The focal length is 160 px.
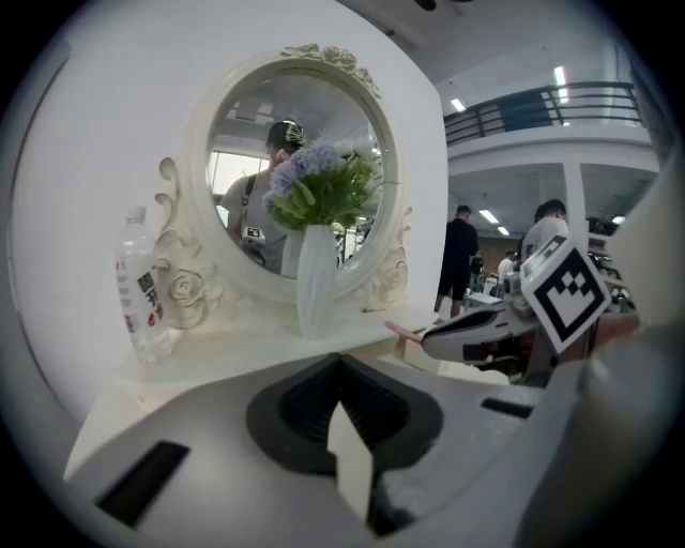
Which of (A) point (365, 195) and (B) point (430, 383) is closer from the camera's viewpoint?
(B) point (430, 383)

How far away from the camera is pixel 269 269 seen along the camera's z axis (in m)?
0.31

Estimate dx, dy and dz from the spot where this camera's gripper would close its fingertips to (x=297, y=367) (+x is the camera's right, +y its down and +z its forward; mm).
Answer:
(-33, -1, -29)

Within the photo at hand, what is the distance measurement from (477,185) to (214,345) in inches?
163.15

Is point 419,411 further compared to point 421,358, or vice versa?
point 421,358

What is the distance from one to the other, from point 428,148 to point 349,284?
69.8cm

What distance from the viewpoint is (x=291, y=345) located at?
276 millimetres

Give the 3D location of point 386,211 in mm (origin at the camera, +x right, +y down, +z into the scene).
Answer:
(131, -184, 447)

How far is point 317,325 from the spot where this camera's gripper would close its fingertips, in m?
0.19

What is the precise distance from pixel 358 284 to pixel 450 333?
0.27 meters

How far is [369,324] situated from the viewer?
0.38 m

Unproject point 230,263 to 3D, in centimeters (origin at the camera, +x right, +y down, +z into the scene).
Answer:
(-19.8, -1.8, 25.4)

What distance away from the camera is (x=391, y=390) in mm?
61

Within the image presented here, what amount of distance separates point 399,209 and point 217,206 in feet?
1.48

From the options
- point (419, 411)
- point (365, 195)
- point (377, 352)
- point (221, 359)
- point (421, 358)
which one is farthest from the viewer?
point (377, 352)

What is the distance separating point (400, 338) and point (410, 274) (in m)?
0.25

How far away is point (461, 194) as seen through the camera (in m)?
3.13

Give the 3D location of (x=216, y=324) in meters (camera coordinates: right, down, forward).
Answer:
(-0.246, 0.100, 0.264)

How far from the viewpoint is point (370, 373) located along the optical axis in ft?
0.26

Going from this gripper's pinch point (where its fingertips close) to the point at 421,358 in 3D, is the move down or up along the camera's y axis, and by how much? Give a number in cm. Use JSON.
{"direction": "down", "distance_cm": 14.9}

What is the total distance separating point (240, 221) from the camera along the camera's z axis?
28.5 cm

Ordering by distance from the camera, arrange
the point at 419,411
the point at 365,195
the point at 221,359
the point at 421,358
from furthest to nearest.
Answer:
the point at 421,358
the point at 365,195
the point at 221,359
the point at 419,411

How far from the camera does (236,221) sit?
0.28 m

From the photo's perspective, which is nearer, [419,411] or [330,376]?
[419,411]

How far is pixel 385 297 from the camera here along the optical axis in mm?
488

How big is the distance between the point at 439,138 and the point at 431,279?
2.379 ft

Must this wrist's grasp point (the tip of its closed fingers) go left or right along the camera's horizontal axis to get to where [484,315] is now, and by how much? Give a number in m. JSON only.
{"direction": "right", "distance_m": 0.157}
